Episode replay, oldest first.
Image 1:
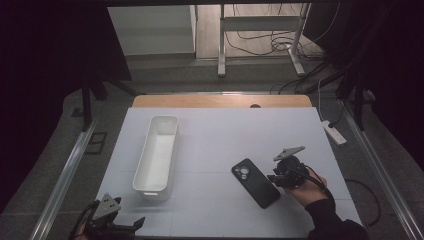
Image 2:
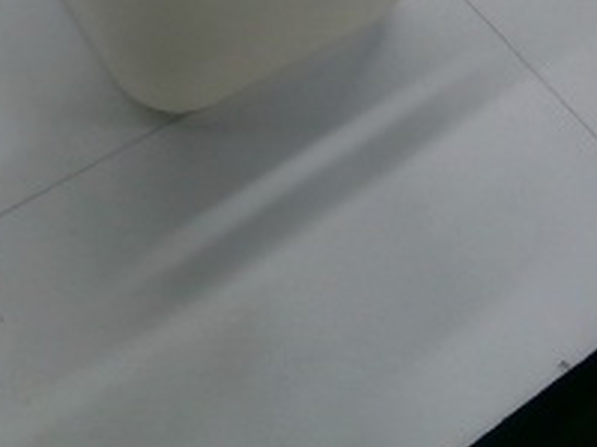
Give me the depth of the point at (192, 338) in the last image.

Around 150 millimetres.

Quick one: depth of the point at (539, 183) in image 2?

Around 174 millimetres.

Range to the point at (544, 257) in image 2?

Around 166 millimetres.

